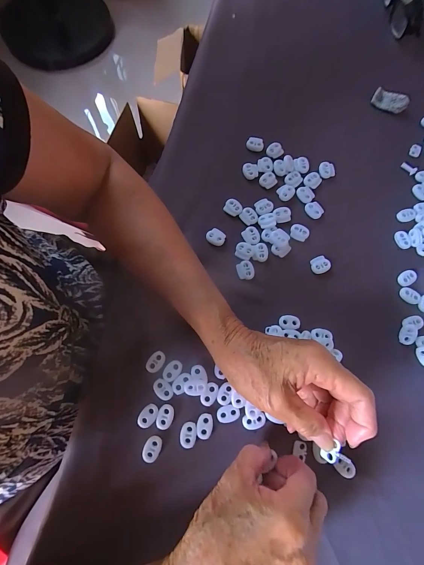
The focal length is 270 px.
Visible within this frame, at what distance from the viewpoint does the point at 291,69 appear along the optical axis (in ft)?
1.504

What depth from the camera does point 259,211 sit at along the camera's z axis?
33.3 cm

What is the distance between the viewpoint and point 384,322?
30.3 centimetres

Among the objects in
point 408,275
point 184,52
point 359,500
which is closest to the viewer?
point 359,500

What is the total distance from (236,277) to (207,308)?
0.280 ft

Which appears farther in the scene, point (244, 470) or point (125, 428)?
point (125, 428)

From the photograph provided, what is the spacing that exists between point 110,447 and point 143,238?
0.201 metres

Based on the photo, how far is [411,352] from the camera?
0.963ft

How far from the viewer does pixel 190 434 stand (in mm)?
264

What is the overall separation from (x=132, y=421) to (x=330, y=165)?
37.6cm

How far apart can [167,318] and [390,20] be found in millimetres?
582

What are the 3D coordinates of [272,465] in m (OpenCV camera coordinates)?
(0.057, 0.172, 0.257)

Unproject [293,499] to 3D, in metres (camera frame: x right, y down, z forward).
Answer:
(0.059, 0.158, 0.199)

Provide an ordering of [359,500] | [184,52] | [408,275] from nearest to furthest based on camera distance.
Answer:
[359,500], [408,275], [184,52]

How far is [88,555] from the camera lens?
0.748 ft

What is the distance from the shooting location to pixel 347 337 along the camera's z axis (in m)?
0.297

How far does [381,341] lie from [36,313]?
1.096 ft

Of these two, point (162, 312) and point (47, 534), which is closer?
point (47, 534)

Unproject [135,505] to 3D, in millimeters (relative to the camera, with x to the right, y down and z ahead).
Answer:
(-69, 201, 246)

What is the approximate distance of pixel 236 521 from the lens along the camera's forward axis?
19.1cm

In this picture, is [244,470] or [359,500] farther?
[359,500]

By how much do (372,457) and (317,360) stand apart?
0.151m

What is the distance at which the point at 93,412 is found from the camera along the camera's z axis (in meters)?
0.274
